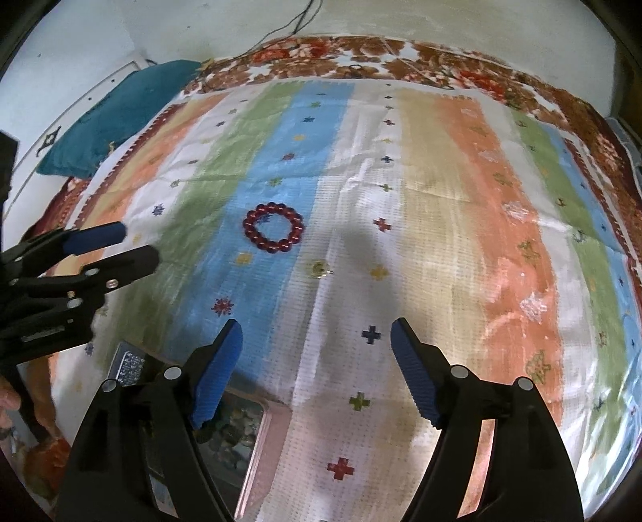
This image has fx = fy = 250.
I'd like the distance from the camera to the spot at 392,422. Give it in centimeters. Approximately 15.5 centimeters
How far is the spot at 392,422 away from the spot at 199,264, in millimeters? Approximately 252 millimeters
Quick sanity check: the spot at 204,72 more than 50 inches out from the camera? No
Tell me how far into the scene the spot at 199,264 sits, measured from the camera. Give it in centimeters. Approximately 26.0 centimeters
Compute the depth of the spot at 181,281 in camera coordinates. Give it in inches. Approximately 9.8 inches
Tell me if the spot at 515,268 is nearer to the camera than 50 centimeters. Yes
